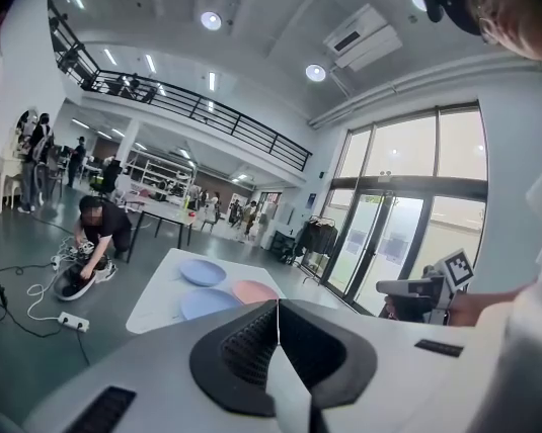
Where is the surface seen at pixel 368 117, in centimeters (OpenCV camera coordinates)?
(258.9, -270.7, 334.2)

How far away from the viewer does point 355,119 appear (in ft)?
12.070

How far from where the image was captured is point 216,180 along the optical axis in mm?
6296

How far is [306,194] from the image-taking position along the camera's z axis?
4683 mm

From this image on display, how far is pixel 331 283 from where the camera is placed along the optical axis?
3.148 metres

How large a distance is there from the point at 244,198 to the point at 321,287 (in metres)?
5.088

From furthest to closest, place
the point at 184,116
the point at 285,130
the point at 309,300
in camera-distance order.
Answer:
the point at 285,130 > the point at 184,116 > the point at 309,300

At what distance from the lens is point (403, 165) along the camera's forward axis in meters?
2.478

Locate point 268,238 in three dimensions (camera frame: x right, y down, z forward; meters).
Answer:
(-0.066, 0.706, 4.915)

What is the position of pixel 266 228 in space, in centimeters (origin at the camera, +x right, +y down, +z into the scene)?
(-13.9, 39.9, 523.0)

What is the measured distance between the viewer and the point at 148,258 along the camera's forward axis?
182.0 centimetres

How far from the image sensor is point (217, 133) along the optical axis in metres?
3.746

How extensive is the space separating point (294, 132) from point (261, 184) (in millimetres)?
2620

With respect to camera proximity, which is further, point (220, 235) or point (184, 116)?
point (220, 235)

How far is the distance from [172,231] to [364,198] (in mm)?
4553

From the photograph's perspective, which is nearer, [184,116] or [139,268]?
[139,268]

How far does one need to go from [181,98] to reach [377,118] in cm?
549.3

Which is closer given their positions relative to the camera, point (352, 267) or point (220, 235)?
point (352, 267)

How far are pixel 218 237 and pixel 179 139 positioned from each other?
358.9 cm

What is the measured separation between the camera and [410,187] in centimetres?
221.3

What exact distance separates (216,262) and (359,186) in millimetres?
3550

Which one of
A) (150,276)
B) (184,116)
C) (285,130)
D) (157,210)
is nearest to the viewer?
(150,276)

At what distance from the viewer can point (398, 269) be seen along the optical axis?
6.663 feet
